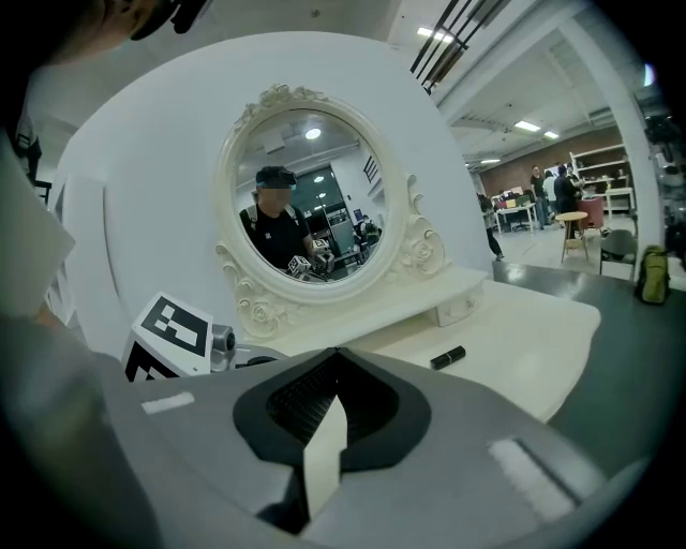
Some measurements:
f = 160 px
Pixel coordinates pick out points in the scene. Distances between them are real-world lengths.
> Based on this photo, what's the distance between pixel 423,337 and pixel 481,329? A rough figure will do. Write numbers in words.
fourteen centimetres
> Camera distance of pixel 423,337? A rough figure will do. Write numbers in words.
thirty-seven centimetres
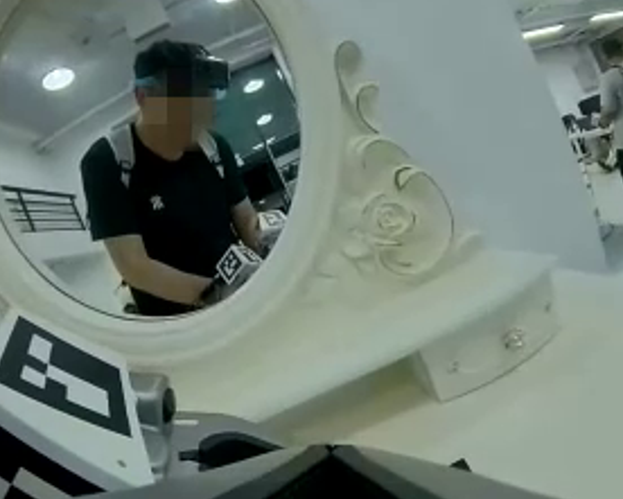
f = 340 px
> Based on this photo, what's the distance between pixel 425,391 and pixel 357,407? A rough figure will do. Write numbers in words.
nine centimetres
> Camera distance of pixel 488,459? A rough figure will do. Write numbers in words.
twenty-two centimetres
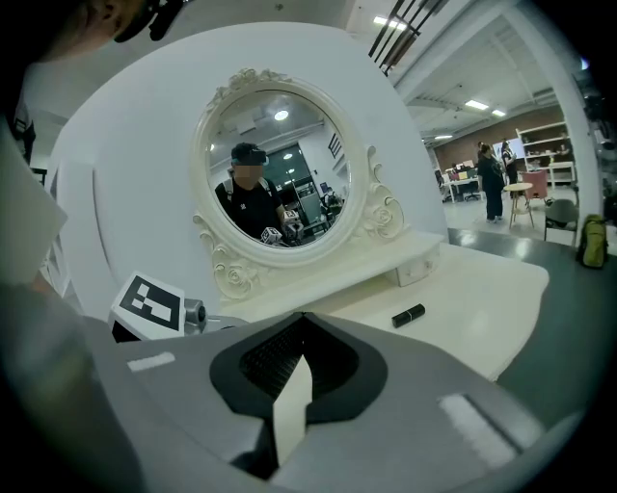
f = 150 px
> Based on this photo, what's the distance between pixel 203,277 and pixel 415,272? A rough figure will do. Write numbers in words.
sixty-eight centimetres
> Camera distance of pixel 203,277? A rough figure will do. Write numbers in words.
forty-five centimetres
